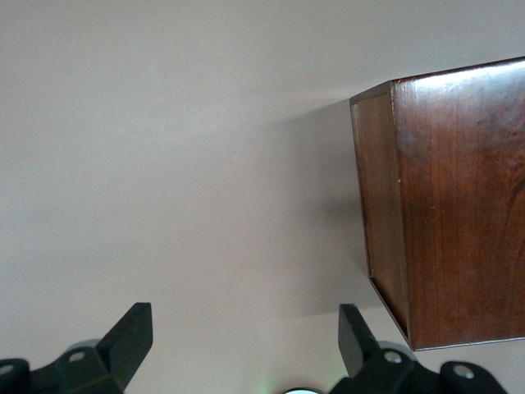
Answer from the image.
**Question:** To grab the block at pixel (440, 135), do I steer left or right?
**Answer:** The side of the gripper that the block at pixel (440, 135) is on is the right.

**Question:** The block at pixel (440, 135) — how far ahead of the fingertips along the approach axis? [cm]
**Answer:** For the fingertips to be even with the block at pixel (440, 135), the arm must advance 20.4 centimeters.

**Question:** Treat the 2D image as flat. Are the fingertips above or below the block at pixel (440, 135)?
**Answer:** The fingertips appear below the block at pixel (440, 135) in the 2D image.

